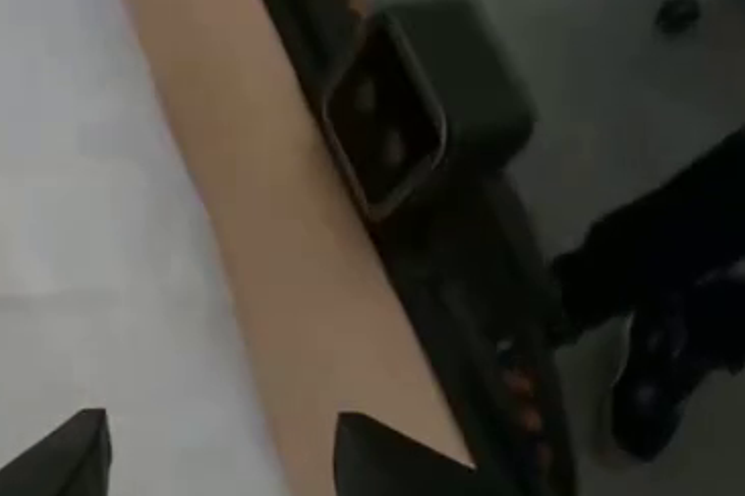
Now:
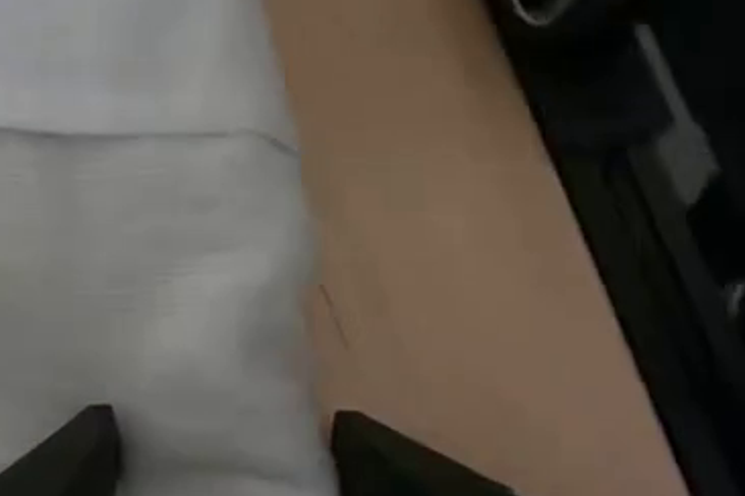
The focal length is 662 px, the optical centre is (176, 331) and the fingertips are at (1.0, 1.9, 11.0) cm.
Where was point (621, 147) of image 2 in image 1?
[437, 283]
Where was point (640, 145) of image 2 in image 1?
[443, 286]
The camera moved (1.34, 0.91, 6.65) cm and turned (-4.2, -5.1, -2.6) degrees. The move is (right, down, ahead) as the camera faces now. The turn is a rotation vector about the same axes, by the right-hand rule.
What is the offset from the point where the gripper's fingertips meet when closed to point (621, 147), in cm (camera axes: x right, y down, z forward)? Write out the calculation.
Match in image 1: (437, 283)
Lens distortion: small
With the camera's turn undone = (437, 283) rotated by (4.2, 5.1, 2.6) degrees = (513, 245)
Parallax in x = 513 − 621 = -108 px
Pixels from centre = 513 − 176 = 337 px
Depth = (focal length × move right − pixels from centre × move ahead) ÷ parallax = (662 × 1.34 − 337 × 6.65) ÷ (-108) = (887.08 − 2241.05) ÷ (-108) = -1353.97 ÷ (-108) = 12.5 cm
Right of the camera = (x − centre x) × depth ÷ focal length = (621 − 176) × 12.5 ÷ 662 = 8.4 cm
Down from the camera = (y − centre y) × depth ÷ focal length = (147 − 331) × 12.5 ÷ 662 = -3.5 cm
Offset = (right, down, depth) − fingertips = (8.4, -3.5, 12.5) − (1.0, 1.9, 11.0) = (7.4, -5.4, 1.5) cm
Is that point where the fingertips would close? no
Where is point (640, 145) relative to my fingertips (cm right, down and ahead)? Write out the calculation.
Match in image 1: (443, 286)
Lens distortion: small
With the camera's turn undone = (443, 286) rotated by (4.2, 5.1, 2.6) degrees = (520, 248)
Parallax in x = 520 − 640 = -120 px
Pixels from centre = 520 − 176 = 344 px
Depth = (focal length × move right − pixels from centre × move ahead) ÷ parallax = (662 × 1.34 − 344 × 6.65) ÷ (-120) = (887.08 − 2287.6) ÷ (-120) = -1400.52 ÷ (-120) = 11.7 cm
Right of the camera = (x − centre x) × depth ÷ focal length = (640 − 176) × 11.7 ÷ 662 = 8.2 cm
Down from the camera = (y − centre y) × depth ÷ focal length = (145 − 331) × 11.7 ÷ 662 = -3.3 cm
Offset = (right, down, depth) − fingertips = (8.2, -3.3, 11.7) − (1.0, 1.9, 11.0) = (7.2, -5.2, 0.7) cm
Is that point where the fingertips would close? no
